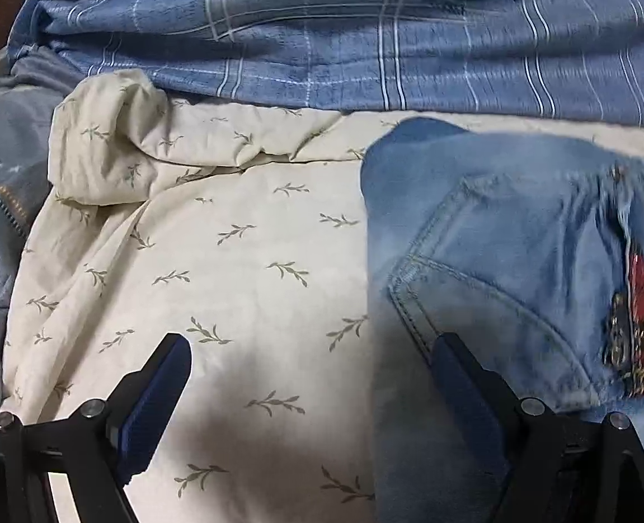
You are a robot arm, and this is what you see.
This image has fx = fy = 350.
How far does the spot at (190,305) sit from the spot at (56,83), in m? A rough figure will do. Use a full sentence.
The estimated distance from the spot at (190,305) to the spot at (56,83) is 0.32 m.
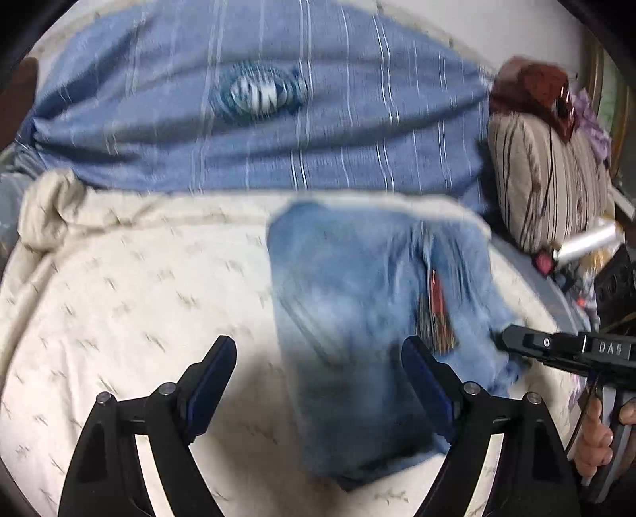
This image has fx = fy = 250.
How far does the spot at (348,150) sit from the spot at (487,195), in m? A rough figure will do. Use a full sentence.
The estimated distance from the spot at (348,150) to the spot at (487,195) is 0.39 m.
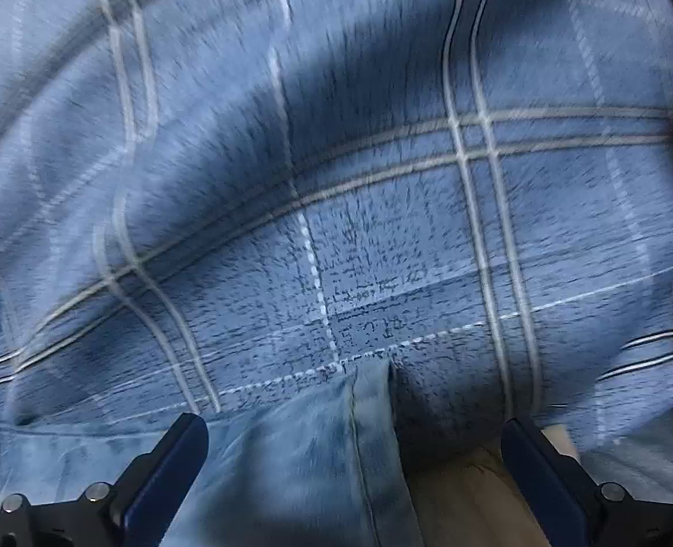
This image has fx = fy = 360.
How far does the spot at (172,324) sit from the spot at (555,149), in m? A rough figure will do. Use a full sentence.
The estimated distance from the spot at (172,324) to the spot at (555,149) is 0.18 m.
